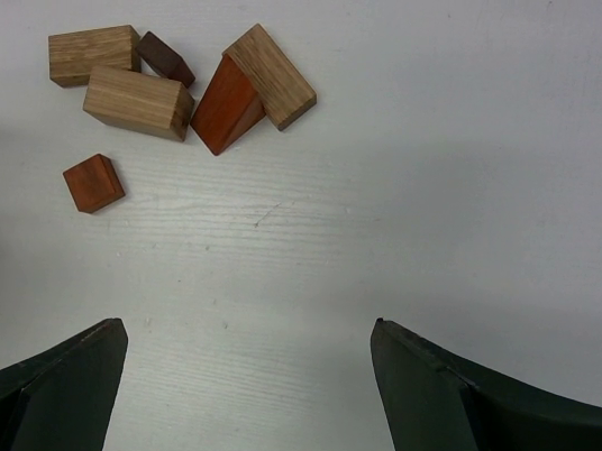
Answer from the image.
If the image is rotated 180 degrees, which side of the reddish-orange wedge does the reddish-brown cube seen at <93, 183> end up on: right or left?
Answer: right
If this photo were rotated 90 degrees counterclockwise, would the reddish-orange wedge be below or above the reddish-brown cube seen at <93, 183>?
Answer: above
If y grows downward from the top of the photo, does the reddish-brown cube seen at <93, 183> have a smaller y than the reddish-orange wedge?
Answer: no
